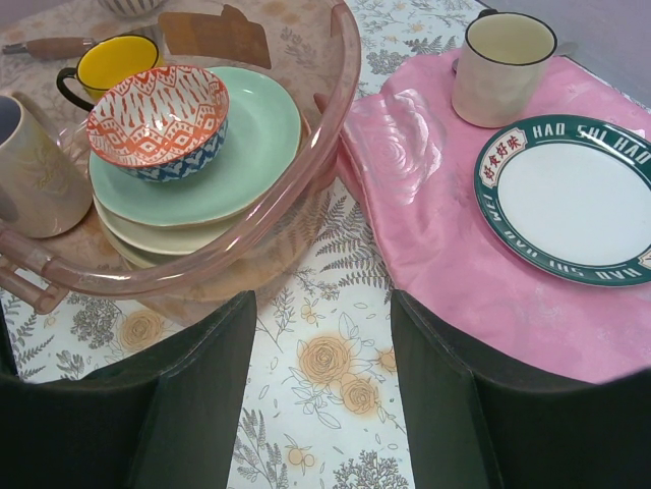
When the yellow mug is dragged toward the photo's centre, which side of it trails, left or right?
left

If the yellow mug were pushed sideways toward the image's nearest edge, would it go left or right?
left

